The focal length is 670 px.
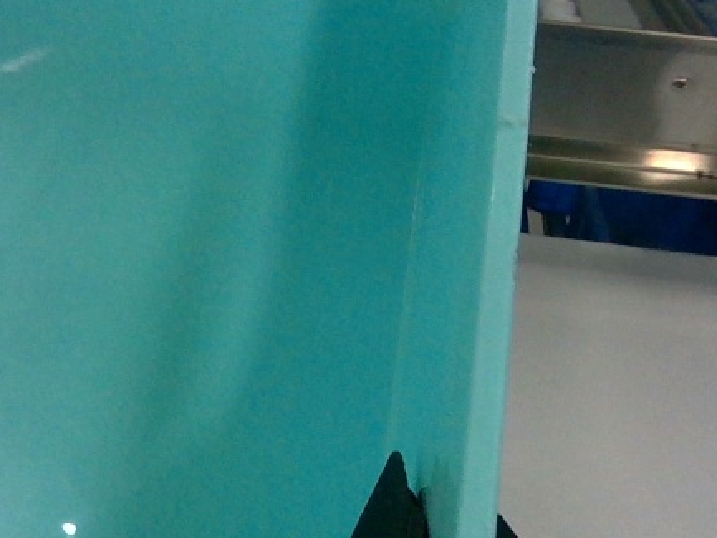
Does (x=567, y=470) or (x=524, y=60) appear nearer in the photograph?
(x=524, y=60)

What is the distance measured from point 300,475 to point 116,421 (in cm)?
5.1

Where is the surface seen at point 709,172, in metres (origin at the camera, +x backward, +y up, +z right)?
(-0.436, 0.062, 0.229)

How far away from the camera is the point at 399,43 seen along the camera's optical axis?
0.668 feet

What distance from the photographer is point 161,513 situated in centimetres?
16.5

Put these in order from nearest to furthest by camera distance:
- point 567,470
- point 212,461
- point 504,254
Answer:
point 504,254 < point 212,461 < point 567,470

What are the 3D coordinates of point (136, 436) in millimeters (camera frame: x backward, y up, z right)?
(-171, -44, -58)

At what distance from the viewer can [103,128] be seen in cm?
19.8

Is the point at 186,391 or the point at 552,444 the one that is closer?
the point at 186,391

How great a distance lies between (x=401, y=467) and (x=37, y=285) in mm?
139

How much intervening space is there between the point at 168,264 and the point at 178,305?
0.012 meters

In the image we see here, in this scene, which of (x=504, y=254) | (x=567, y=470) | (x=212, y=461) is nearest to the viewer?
(x=504, y=254)

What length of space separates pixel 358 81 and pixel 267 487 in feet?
0.389

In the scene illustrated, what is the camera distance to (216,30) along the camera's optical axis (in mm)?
206

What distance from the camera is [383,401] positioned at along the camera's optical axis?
0.567 ft

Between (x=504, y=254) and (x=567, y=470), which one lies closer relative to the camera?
(x=504, y=254)

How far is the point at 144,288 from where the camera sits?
0.184 meters

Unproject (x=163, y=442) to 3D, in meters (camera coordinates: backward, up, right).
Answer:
(-0.171, -0.045, -0.051)

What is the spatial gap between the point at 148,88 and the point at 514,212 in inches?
6.15

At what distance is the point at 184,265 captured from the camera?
0.186 m

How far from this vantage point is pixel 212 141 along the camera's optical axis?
19.7 cm

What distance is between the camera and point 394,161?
194 mm

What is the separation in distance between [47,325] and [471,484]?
0.485ft
